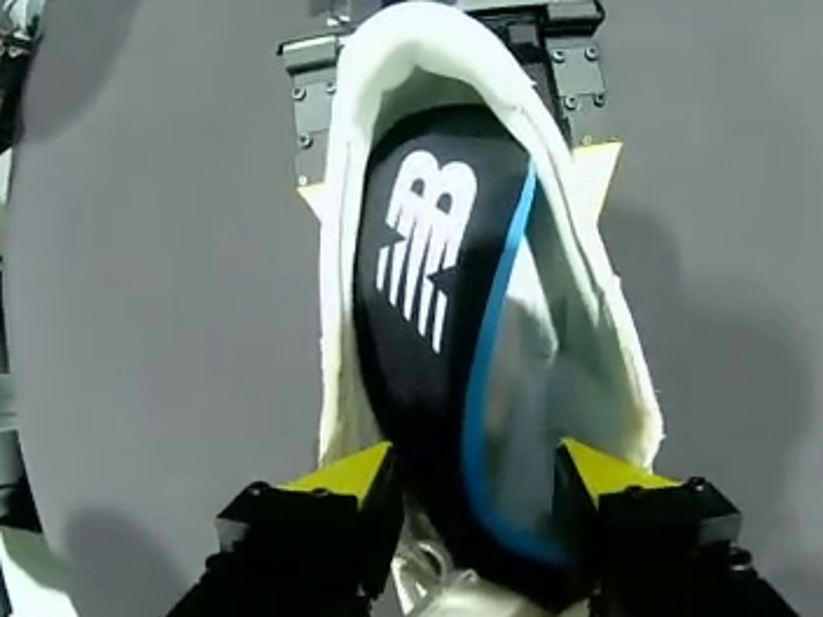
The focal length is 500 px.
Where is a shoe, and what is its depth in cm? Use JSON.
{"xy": [480, 342], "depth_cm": 12.5}
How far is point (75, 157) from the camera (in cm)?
24.8
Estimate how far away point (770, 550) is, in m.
0.185
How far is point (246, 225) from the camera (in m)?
0.229
